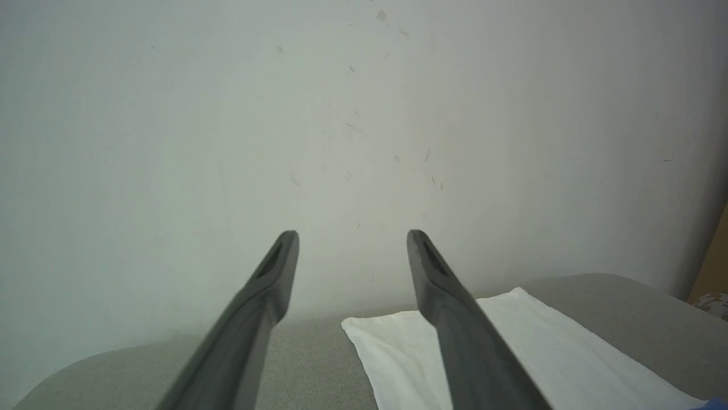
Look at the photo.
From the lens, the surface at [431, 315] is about 8.0 centimeters away.
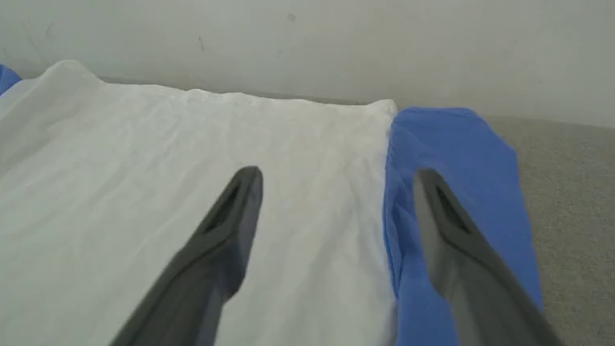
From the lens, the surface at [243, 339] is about 19.4 centimeters away.
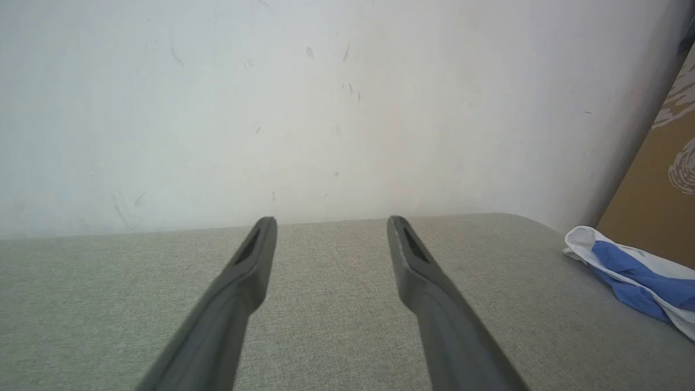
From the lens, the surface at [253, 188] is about 52.5 centimeters away.
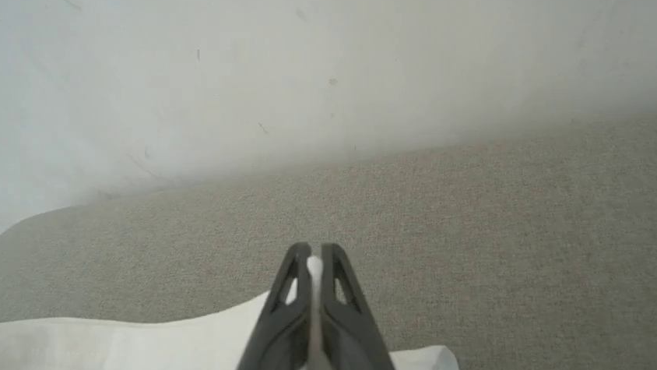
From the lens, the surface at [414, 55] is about 43.4 centimeters away.
